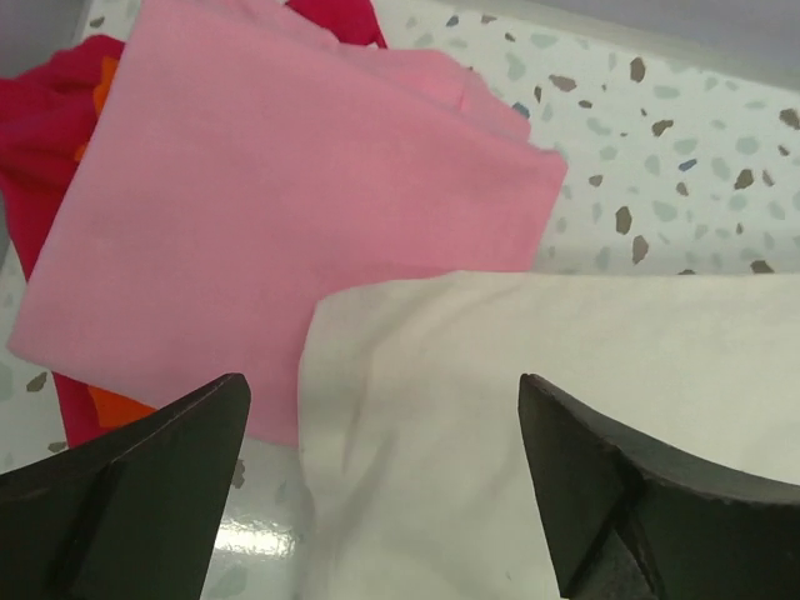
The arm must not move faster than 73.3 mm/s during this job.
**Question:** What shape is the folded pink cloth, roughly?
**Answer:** Roughly four-sided, with uneven edges

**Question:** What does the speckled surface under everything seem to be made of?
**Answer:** Terrazzo or speckled stone

**Question:** Under 13 centimetres from my fingertips to the spot at (38, 125)? True or false?
**Answer:** false

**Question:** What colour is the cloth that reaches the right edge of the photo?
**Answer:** It is off-white.

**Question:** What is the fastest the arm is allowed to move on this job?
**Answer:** 73.3 mm/s

